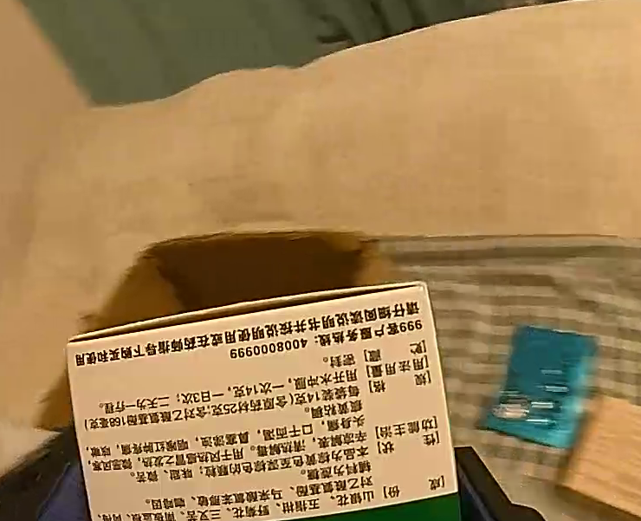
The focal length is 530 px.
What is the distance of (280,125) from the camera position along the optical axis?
681 mm

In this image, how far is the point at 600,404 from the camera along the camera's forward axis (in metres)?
0.320

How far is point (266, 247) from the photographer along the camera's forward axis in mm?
394

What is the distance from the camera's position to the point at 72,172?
2.898ft

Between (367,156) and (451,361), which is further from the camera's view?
(367,156)

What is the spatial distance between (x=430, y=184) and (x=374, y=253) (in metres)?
0.214

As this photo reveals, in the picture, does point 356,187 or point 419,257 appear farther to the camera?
point 356,187

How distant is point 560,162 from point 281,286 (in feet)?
0.939

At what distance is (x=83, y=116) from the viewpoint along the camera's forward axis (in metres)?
1.029

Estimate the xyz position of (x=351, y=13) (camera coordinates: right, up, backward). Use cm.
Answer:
(15.6, 110.9, -222.4)

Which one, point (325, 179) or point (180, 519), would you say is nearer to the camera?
point (180, 519)

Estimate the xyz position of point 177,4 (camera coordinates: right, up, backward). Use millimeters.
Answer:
(-386, 731, -1353)

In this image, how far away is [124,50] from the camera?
1201 mm

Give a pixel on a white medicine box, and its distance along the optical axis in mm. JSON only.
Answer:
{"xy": [263, 471], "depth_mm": 90}

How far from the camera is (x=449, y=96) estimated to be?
56.0cm

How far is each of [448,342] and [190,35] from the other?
4.232 feet

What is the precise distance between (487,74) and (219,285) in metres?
0.370

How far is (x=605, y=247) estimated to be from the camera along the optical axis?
40.7cm

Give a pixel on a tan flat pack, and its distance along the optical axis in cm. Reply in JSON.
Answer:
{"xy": [638, 475], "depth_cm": 27.9}

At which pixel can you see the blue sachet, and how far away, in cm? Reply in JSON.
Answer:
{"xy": [539, 388], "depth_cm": 36.9}
